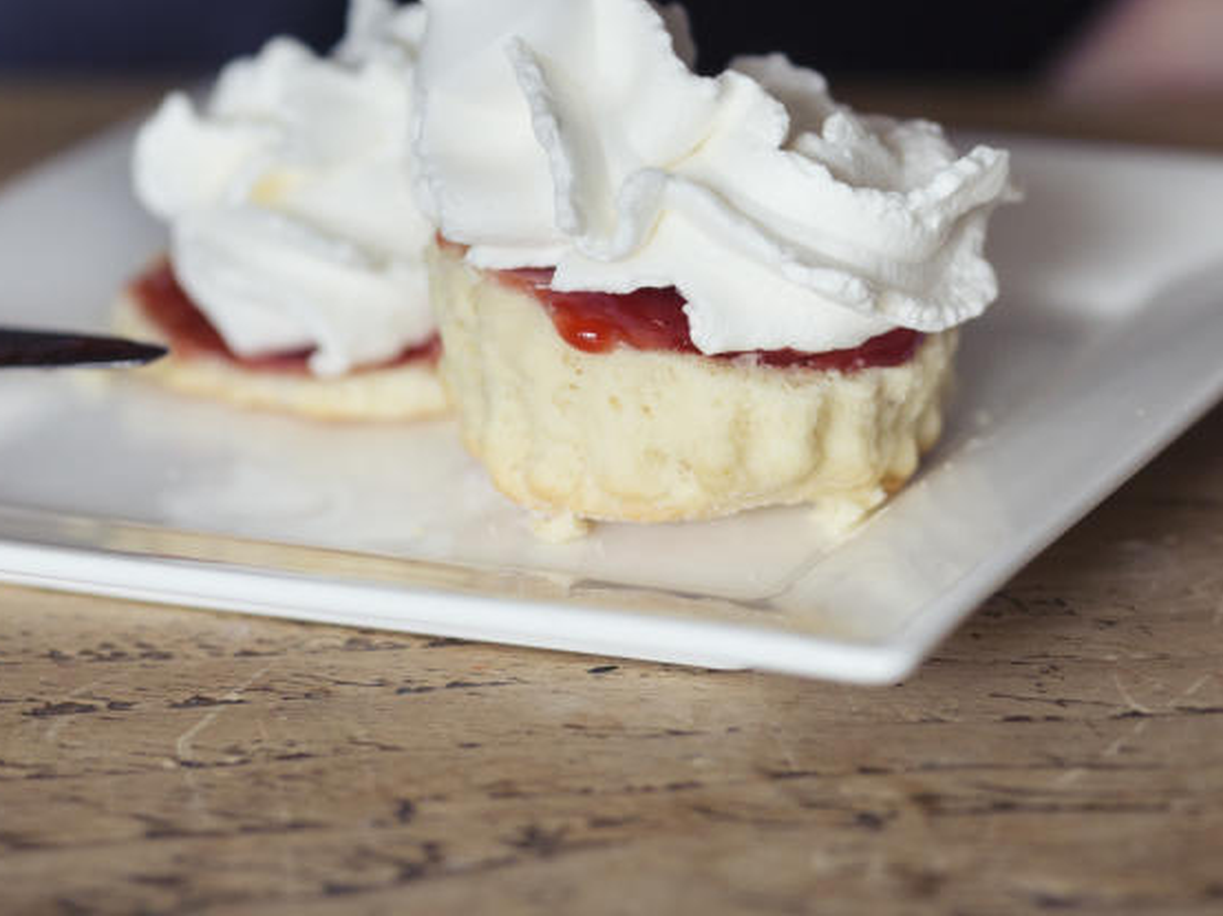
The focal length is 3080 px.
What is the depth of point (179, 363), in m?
0.422
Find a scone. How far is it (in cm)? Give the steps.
Position in the image: (681, 257)
Endpoints: (420, 58), (928, 446)
Span in pixels = sqrt((928 - 420)^2 + (446 - 58)^2) = 639 px
True span: about 7.6 cm
Distance from the camera = focal length * true span / span in pixels = 3080 * 7.6 / 639 = 36.6 cm
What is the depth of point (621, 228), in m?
0.358
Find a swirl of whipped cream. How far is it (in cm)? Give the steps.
Position in the image: (689, 171)
Endpoints: (420, 73), (994, 281)
Span in pixels = sqrt((994 - 420)^2 + (281 - 73)^2) = 611 px
True span: about 7.3 cm
Distance from the camera = focal length * true span / span in pixels = 3080 * 7.3 / 611 = 36.8 cm
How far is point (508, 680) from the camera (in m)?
0.347
